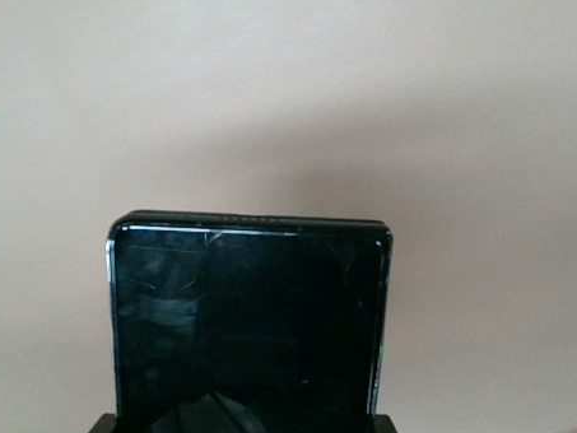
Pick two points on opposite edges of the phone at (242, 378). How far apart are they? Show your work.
Physical span ≈ 7.0 cm
Endpoints: (116, 378), (377, 378)
Span in the image = 377 − 116 = 261 px
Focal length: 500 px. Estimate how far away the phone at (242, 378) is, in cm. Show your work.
Depth = focal length × physical span / span in the image = 500 × 7.0 / 261 = 13.4 cm
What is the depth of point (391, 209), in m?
0.321
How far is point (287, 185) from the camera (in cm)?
31.7
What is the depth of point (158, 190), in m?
0.321
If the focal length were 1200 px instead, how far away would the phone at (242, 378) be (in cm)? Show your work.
Depth = focal length × physical span / span in the image = 1200 × 7.0 / 261 = 32.2 cm
